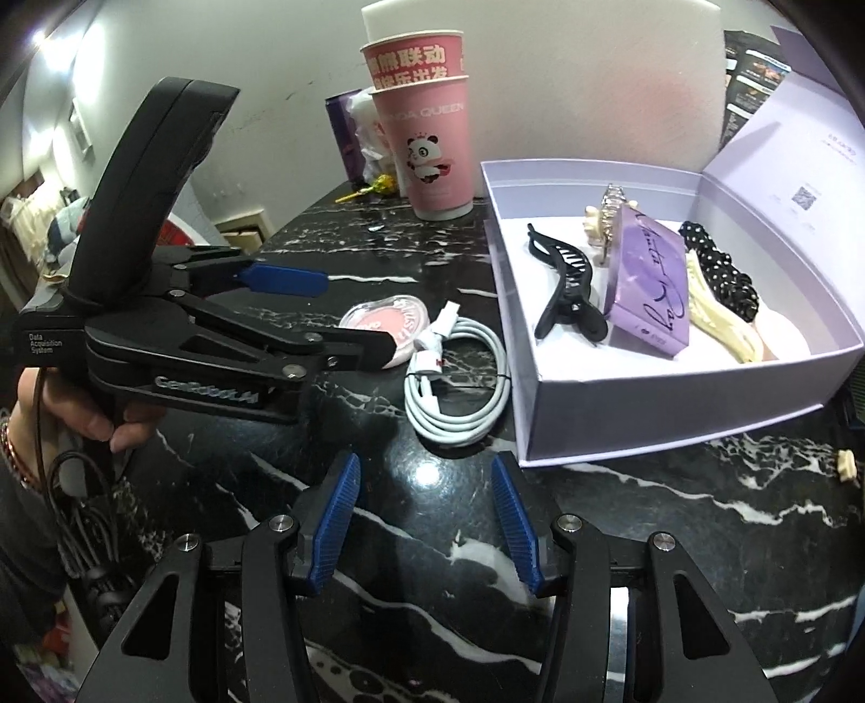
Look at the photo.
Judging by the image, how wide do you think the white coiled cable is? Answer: around 51 millimetres
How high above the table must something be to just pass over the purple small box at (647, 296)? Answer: around 47 millimetres
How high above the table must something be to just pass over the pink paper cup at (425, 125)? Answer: around 126 millimetres
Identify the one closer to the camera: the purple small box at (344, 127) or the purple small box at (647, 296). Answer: the purple small box at (647, 296)
